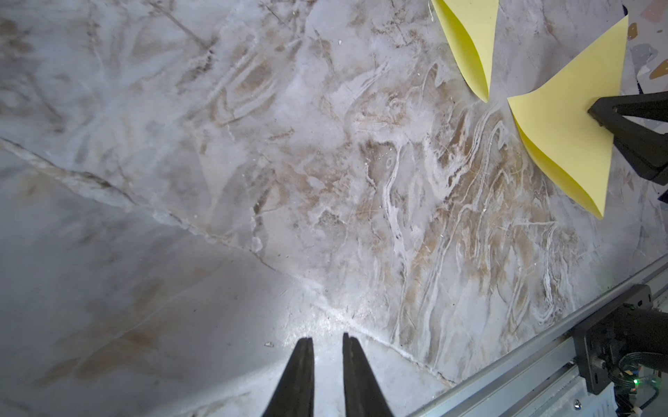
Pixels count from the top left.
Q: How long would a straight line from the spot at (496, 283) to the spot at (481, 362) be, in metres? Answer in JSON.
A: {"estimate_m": 0.067}
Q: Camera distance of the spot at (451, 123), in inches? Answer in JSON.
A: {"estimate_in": 8.4}
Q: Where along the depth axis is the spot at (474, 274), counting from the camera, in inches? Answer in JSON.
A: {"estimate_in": 8.3}
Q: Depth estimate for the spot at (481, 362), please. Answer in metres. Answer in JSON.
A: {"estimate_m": 0.205}
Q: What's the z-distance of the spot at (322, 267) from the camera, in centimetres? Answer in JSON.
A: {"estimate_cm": 15.4}
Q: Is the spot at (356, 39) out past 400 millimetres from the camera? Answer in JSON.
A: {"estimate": false}
